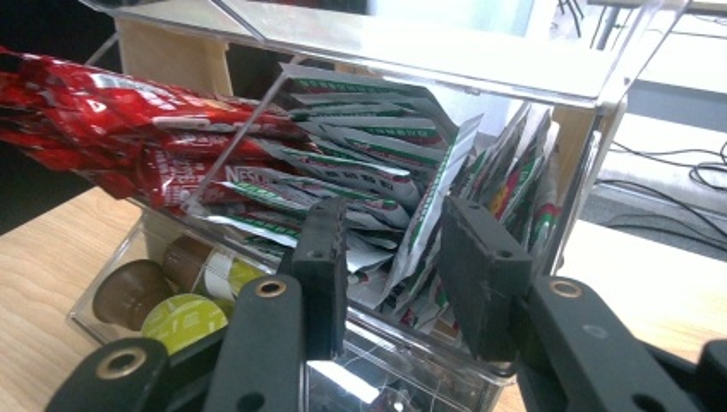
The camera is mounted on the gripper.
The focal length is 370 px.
The point at (417,69) appears at a camera distance of 5.5 inches.
The camera sees the point at (330,311) at a depth of 3.0 inches.
Of the two, the point at (312,158) and the point at (573,212), the farther is the point at (312,158).
From the point at (573,212) to the point at (712,126) it is 74.0 inches.
The picture puts the point at (218,19) at a depth of 7.8 inches.
The camera sees the point at (712,126) at a depth of 56.7 inches.
Along the camera's viewing axis, the point at (688,114) is 57.2 inches out.
